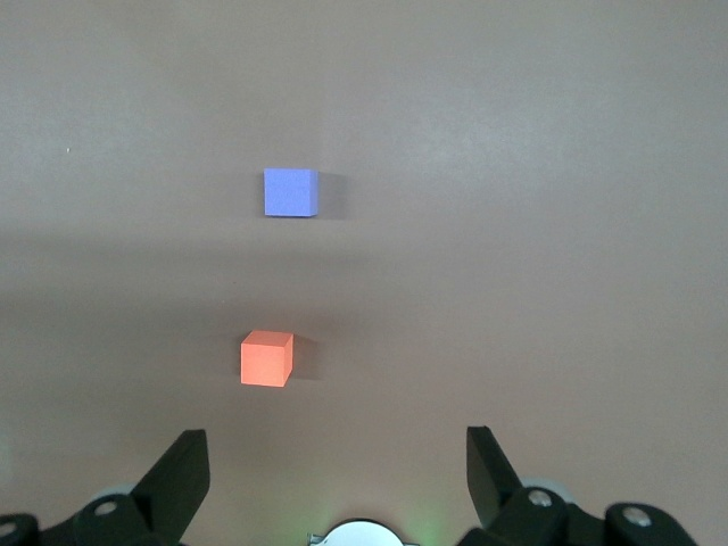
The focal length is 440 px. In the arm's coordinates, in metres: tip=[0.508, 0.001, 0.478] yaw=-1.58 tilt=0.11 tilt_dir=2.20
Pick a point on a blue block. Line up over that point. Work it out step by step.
Blue block: pixel (291, 188)
Spot straight below the gripper: (384, 256)
Offset right in the image ~ -0.115 m
Offset up in the image ~ 0.097 m
Image right, in the arm's axes = (cos(yaw), sin(yaw)) = (cos(-1.58), sin(-1.58)) = (-0.009, -1.000)
Image up, in the arm's axes = (-sin(yaw), cos(yaw)) = (1.000, -0.009)
Move = offset right * image right + offset up * image up = -0.115 * (-0.009, -1.000) + 0.097 * (1.000, -0.009) = (0.098, 0.114) m
New position = tip + move = (0.508, 0.001) + (0.098, 0.114) = (0.606, 0.115) m
Distance to move = sqrt(0.098**2 + 0.114**2) = 0.150 m
Already lined up (within 0.02 m)? 0.150 >= 0.02, so no
